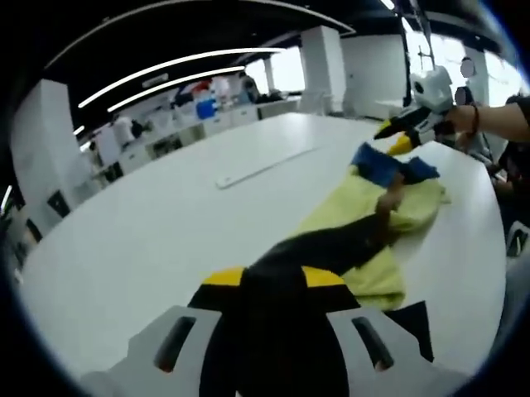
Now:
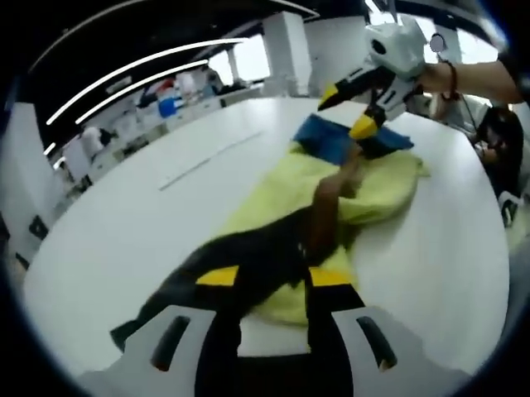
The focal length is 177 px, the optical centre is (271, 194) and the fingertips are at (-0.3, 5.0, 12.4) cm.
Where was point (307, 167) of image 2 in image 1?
[365, 187]
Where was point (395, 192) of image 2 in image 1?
[424, 211]
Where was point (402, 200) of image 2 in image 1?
[428, 218]
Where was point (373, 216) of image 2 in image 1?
[407, 227]
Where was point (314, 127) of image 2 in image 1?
[367, 154]
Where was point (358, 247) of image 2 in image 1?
[396, 249]
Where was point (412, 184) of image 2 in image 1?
[436, 206]
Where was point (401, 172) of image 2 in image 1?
[428, 197]
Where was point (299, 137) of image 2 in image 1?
[357, 162]
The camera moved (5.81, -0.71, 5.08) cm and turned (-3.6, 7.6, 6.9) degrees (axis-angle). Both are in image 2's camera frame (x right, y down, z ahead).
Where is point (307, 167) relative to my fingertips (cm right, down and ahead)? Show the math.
Match in image 1: (365, 187)
Lens distortion: too large to triangulate
Depth by eye ≈ 18.2 cm
Right of the camera ≈ 3.8 cm
Down from the camera ≈ -2.9 cm
From the fingertips = (right, down, depth) − fingertips = (3.8, -2.9, 18.2) − (-0.3, 5.0, 12.4) = (4.1, -7.9, 5.8) cm
Between the fingers? no
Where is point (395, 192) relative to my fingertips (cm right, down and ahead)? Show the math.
Match in image 1: (424, 211)
Lens distortion: too large to triangulate
Depth by eye ≈ 16.4 cm
Right of the camera ≈ 14.1 cm
Down from the camera ≈ -0.3 cm
From the fingertips = (right, down, depth) − fingertips = (14.1, -0.3, 16.4) − (-0.3, 5.0, 12.4) = (14.4, -5.3, 4.0) cm
Between the fingers? no
